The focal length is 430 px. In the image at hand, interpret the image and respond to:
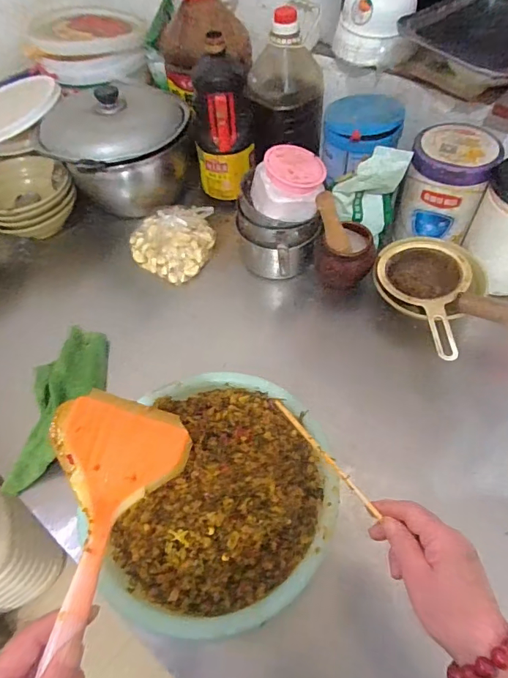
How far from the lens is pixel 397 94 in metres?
0.751

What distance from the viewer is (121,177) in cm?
83.5

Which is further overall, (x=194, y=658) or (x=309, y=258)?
(x=309, y=258)

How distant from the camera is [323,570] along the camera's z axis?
0.509 m

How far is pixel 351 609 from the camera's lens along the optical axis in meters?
0.486

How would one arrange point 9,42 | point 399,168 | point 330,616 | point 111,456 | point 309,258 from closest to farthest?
point 111,456 < point 330,616 < point 399,168 < point 309,258 < point 9,42

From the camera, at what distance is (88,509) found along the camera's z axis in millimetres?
326

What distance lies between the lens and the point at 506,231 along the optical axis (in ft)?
2.079

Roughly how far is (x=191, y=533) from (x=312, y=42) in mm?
862

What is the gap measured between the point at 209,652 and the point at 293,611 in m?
0.101

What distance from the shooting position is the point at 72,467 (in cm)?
32.9

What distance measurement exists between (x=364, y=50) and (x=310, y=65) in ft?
0.351

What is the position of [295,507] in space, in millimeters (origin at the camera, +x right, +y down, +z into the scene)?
(43, 176, 452)

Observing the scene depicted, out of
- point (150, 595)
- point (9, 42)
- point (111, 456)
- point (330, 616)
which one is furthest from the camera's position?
point (9, 42)

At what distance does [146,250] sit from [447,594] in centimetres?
68.7

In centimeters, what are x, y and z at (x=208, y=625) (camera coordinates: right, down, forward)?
(-4.2, 26.4, 39.8)

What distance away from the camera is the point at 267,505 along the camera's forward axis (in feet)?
1.437

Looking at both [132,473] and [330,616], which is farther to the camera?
[330,616]

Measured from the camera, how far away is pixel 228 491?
16.83 inches

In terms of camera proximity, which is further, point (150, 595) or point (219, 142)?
point (219, 142)

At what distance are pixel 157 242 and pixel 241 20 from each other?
1.577 feet

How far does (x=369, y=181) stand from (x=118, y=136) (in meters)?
0.425

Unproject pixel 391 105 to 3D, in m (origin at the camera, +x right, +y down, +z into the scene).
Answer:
(0.230, -0.389, 0.721)
